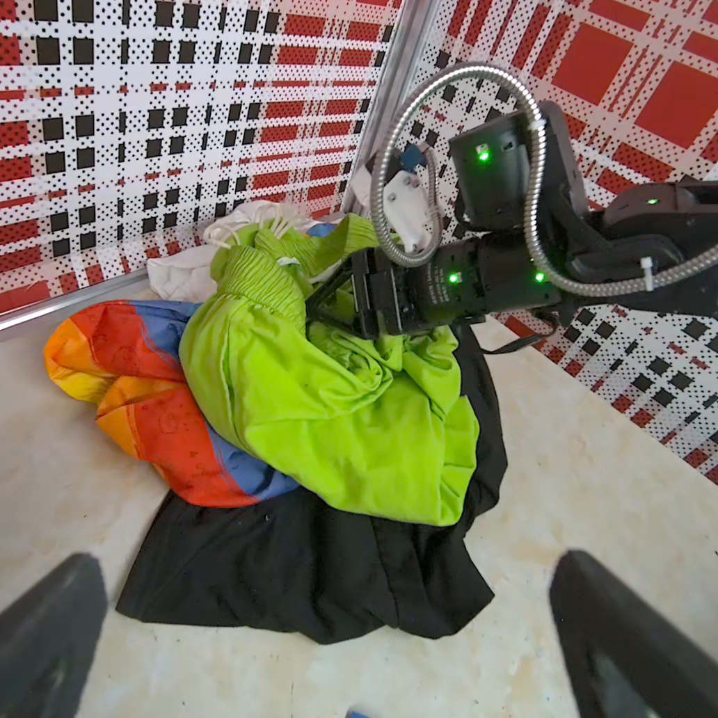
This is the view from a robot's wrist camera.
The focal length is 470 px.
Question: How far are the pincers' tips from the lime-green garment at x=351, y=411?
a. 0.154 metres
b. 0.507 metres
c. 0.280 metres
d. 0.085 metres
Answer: c

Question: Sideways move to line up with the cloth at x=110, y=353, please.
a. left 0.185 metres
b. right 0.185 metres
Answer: a

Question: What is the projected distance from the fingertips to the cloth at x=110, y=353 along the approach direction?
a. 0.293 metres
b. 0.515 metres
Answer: a

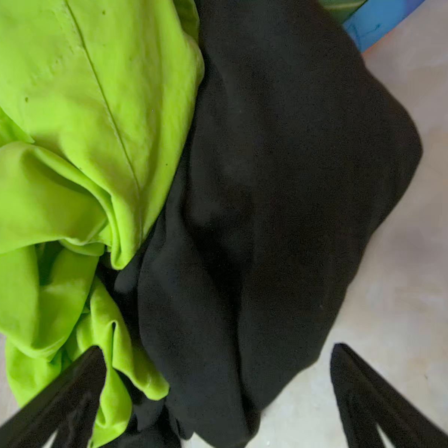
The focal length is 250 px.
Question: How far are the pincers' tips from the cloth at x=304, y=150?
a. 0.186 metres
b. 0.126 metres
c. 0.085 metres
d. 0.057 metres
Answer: c

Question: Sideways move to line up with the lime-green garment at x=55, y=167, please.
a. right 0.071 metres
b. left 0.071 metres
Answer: b

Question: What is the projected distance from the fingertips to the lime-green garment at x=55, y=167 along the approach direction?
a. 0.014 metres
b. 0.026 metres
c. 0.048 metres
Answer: c

